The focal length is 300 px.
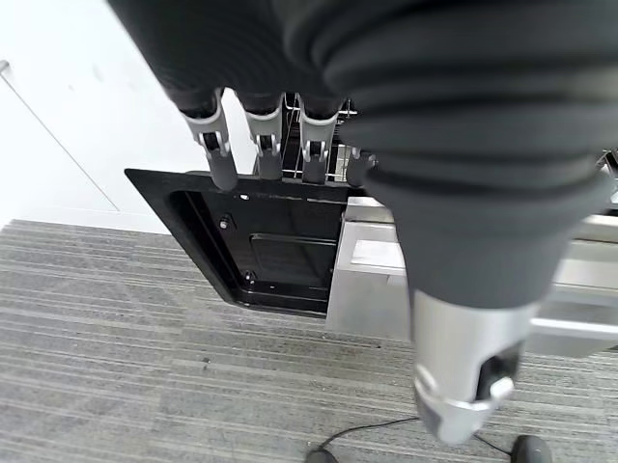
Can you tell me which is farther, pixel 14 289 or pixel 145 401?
pixel 14 289

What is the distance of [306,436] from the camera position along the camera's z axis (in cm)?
63.0

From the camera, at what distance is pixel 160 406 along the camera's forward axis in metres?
0.663

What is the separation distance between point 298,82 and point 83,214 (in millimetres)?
1030

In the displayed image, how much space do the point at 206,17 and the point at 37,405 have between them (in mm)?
934

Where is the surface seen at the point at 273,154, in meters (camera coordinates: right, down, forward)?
(-0.022, -0.052, 0.167)

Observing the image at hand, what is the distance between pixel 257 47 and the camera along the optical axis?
65 mm

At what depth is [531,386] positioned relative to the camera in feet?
2.188

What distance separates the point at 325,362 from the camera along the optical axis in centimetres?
70.1

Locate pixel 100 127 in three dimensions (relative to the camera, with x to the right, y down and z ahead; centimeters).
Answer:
(-39.7, -22.3, 56.6)

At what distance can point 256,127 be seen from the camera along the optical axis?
15.0 centimetres

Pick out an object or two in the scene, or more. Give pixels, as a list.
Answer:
- lowered door (262, 242)

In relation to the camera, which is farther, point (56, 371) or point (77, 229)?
point (77, 229)

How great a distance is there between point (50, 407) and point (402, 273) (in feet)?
2.766

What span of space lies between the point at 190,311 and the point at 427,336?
78.6 cm

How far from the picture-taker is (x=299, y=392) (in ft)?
2.203

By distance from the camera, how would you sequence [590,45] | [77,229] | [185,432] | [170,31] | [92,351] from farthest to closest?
[77,229]
[92,351]
[185,432]
[170,31]
[590,45]

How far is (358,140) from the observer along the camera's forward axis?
65 millimetres
